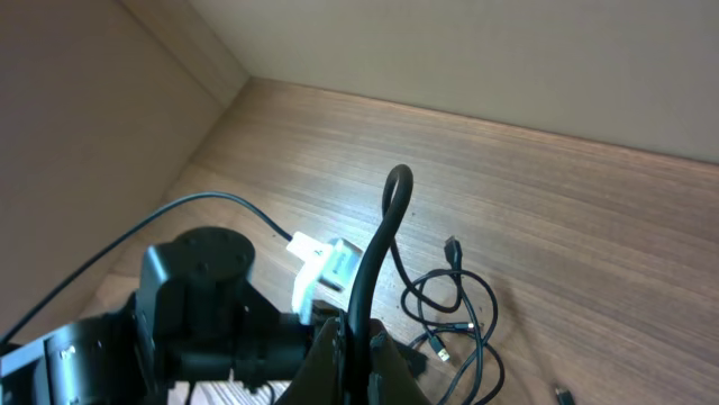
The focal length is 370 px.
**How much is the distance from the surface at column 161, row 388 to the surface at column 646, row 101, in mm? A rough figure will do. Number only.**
561

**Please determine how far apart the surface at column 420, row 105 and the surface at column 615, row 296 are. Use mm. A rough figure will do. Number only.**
429

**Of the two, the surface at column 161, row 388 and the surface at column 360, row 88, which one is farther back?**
surface at column 360, row 88

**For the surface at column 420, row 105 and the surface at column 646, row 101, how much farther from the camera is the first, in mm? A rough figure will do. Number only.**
256

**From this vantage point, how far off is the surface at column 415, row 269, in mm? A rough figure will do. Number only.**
544

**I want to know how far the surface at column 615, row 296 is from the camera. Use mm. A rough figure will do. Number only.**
429

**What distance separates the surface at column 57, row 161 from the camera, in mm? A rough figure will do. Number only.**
699

